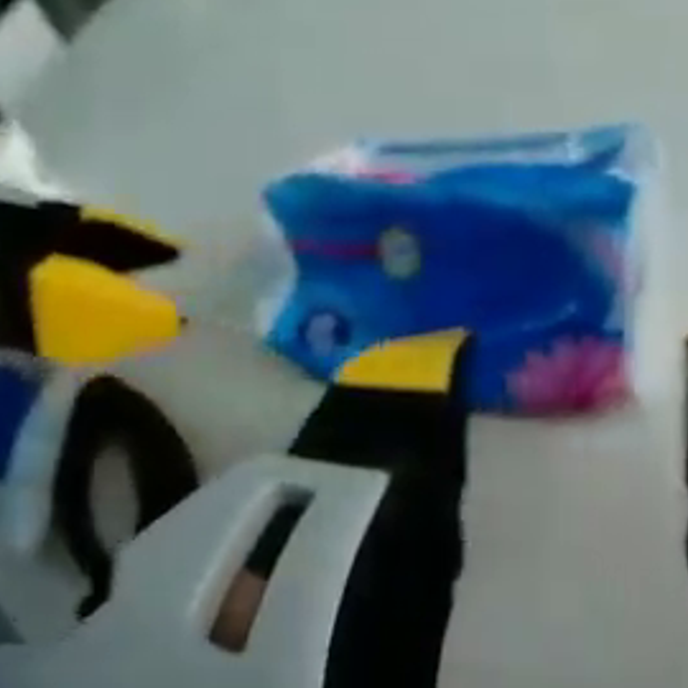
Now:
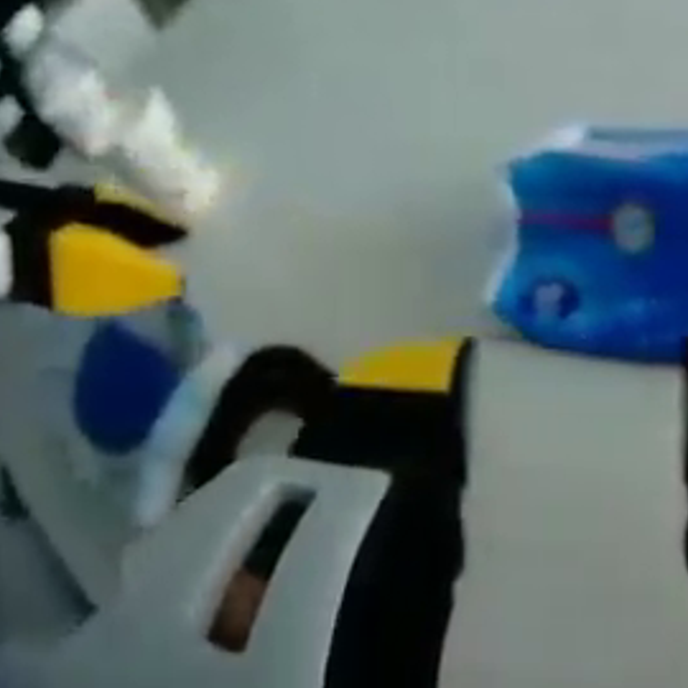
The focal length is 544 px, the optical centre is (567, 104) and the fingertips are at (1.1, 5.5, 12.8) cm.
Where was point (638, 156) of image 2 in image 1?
[426, 173]
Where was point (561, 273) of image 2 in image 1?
[333, 304]
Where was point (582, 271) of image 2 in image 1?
[352, 301]
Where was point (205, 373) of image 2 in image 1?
[49, 408]
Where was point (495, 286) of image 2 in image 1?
[272, 317]
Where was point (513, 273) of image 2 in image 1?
[292, 303]
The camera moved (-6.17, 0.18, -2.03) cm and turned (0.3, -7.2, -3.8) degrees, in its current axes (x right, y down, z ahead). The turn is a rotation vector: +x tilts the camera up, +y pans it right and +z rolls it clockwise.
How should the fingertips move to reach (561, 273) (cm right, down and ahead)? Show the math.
In image 1: (333, 304)
Lens distortion: too large to triangulate
Depth by eye ~ 19.8 cm
Right of the camera ~ -0.2 cm
Down from the camera ~ 6.4 cm
From the fingertips = (right, down, depth) - fingertips = (-0.2, 6.4, 19.8) - (1.1, 5.5, 12.8) = (-1.3, 0.9, 7.0) cm
Between the fingers? no
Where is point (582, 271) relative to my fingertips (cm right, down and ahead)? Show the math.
In image 1: (352, 301)
Lens distortion: too large to triangulate
Depth by eye ~ 19.7 cm
Right of the camera ~ 0.6 cm
Down from the camera ~ 6.3 cm
From the fingertips = (right, down, depth) - fingertips = (0.6, 6.3, 19.7) - (1.1, 5.5, 12.8) = (-0.5, 0.8, 6.9) cm
Between the fingers? no
